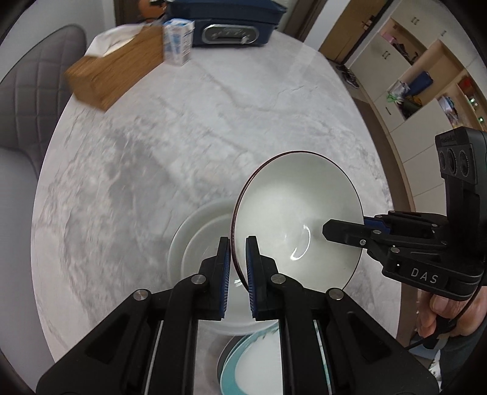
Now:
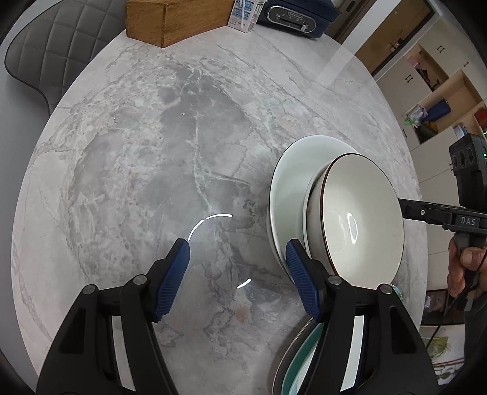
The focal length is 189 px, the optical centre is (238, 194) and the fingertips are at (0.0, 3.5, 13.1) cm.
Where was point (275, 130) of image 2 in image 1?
[198, 184]
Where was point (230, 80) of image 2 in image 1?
[158, 139]
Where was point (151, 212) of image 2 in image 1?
[115, 267]
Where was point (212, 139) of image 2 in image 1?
[145, 206]
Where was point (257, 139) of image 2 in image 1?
[180, 198]
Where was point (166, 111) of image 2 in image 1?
[112, 186]
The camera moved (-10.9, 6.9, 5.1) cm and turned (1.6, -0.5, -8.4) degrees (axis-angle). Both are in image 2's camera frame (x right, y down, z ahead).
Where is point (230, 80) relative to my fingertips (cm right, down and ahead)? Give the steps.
Same point in image 1: (158, 139)
Lens distortion: too large to triangulate
Estimated depth ≈ 25.3 cm
Right of the camera ≈ -1.3 cm
Down from the camera ≈ -17.7 cm
Offset = (right, down, depth) - fingertips = (-1.3, -17.7, 25.3) - (0.0, 3.5, 13.1) = (-1.3, -21.2, 12.2) cm
Is that point where the fingertips would close? no
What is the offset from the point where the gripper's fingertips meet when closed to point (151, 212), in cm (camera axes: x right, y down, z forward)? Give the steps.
Same point in image 1: (115, 267)
Lens distortion: too large to triangulate
Estimated depth ≈ 16.7 cm
Right of the camera ≈ -8.4 cm
Down from the camera ≈ 1.7 cm
Offset = (right, down, depth) - fingertips = (-8.4, 1.7, 16.7) - (0.0, 3.5, 13.1) = (-8.4, -1.8, 3.6) cm
Is that point where the fingertips would close? no
